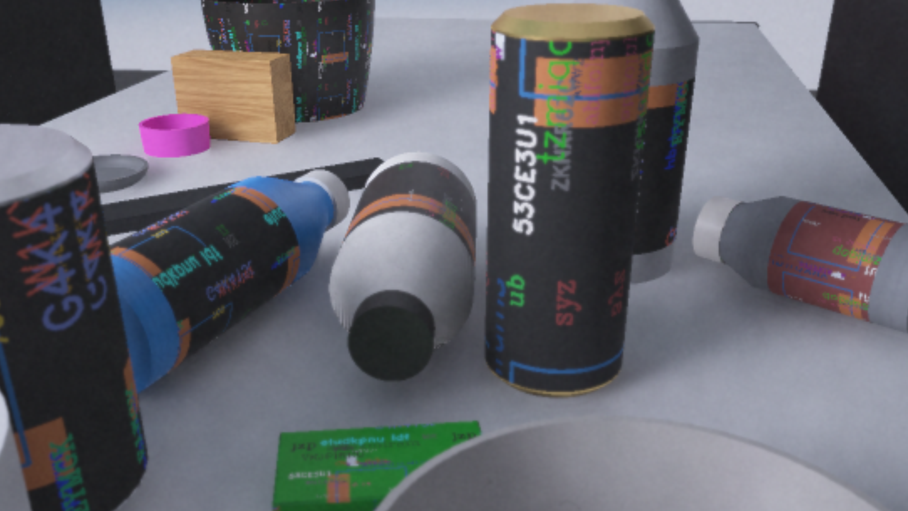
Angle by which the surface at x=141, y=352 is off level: 89 degrees
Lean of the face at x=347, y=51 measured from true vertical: 8 degrees
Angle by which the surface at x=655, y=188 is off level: 90 degrees
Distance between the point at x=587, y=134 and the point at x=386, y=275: 9 cm
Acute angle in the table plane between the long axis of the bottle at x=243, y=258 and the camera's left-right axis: 67 degrees
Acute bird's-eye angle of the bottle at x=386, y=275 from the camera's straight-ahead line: 2 degrees
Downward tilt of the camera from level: 23 degrees
